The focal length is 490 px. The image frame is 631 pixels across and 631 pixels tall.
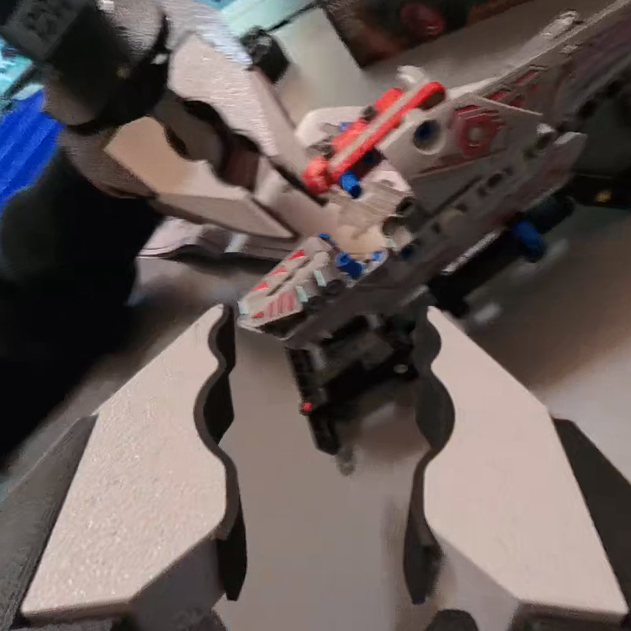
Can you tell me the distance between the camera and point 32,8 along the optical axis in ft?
0.756

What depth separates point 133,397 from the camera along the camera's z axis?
3.74 inches

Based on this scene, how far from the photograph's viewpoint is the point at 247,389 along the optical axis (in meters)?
0.269

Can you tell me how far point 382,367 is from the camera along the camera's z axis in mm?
198

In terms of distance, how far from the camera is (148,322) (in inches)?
15.40

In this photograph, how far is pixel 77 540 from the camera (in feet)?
0.220

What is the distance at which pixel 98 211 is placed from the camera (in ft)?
1.091
